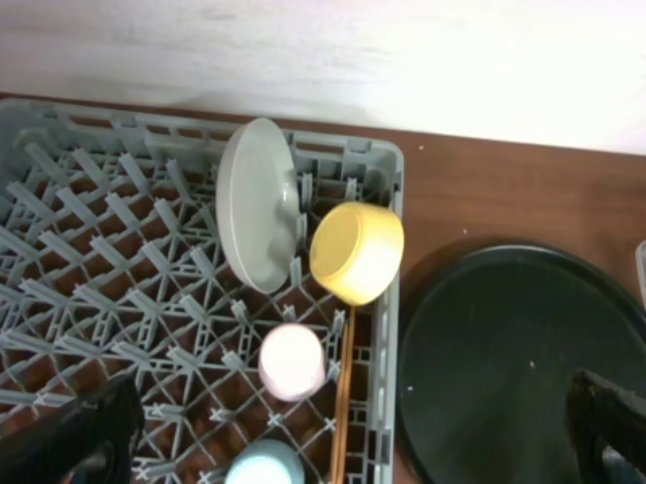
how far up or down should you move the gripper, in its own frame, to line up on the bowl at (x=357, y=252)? down: 0.133 meters
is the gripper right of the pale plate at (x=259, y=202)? yes
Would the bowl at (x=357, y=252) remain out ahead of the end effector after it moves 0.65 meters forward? no
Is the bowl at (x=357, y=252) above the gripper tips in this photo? yes
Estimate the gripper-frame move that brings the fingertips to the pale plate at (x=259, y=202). left: 0.108 meters, down: 0.099 meters, forward: 0.380 meters
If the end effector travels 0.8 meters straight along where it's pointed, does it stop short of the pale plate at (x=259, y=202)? no
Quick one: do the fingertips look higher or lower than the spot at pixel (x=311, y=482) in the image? higher
